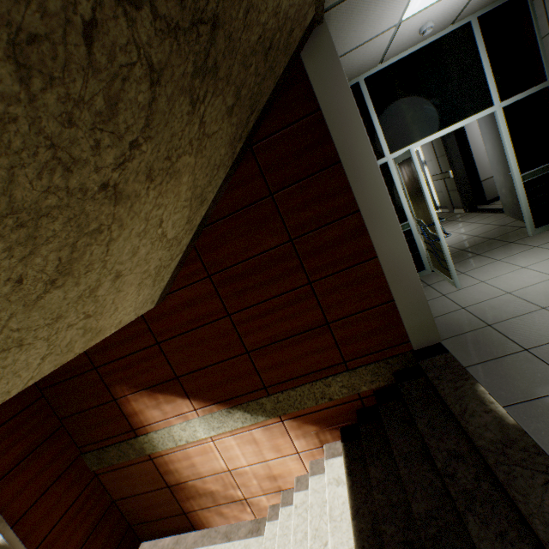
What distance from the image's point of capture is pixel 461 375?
7.75 feet

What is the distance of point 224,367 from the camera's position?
3328 mm

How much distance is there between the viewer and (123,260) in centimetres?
181

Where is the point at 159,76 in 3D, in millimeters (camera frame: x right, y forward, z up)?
(-484, 1150, 829)

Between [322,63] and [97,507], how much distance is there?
611 cm

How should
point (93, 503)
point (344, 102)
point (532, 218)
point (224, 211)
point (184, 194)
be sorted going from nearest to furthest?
1. point (184, 194)
2. point (344, 102)
3. point (224, 211)
4. point (93, 503)
5. point (532, 218)

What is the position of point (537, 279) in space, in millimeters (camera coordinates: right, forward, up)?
(3051, 3186, -55)

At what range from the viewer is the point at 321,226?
279cm

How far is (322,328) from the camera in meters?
3.05

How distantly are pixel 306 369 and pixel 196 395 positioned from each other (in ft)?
4.81

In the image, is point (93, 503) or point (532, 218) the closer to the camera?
point (93, 503)

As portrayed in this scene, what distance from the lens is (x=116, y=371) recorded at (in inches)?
140

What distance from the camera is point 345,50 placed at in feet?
10.4

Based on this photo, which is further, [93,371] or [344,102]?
[93,371]

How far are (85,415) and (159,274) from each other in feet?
9.06

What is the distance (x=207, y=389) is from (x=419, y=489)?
2.38 meters

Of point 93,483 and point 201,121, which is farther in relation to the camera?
point 93,483

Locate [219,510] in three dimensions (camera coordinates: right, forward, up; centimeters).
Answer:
(-78, 389, -335)

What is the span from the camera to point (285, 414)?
338 centimetres

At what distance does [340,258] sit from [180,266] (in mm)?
1717

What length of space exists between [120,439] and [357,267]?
3945mm

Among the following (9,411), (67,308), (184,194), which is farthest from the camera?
(9,411)

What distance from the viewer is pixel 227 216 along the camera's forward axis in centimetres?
289
